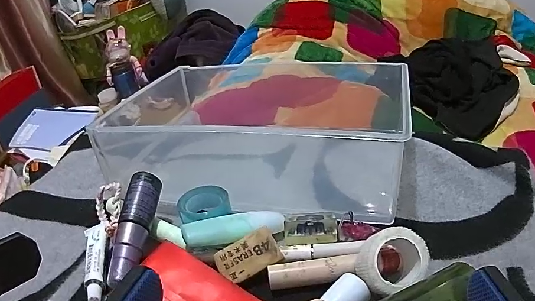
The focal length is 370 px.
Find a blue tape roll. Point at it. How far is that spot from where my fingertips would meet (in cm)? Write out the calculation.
Where the fingertips would meet: at (314, 269), depth ≈ 12.9 cm
Blue tape roll: at (206, 201), depth ≈ 26.7 cm
Forward = object depth − fingertip depth = 26.7 − 12.9 = 13.8 cm
Right of the fingertips ≈ -8.0 cm
Down from the fingertips ≈ -1.2 cm
Distance = √(forward² + right² + down²) = √(13.8² + (-8.0)² + (-1.2)²) = 16.0 cm
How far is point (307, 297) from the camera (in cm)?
20.7
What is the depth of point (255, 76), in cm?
38.2
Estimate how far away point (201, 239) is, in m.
0.222
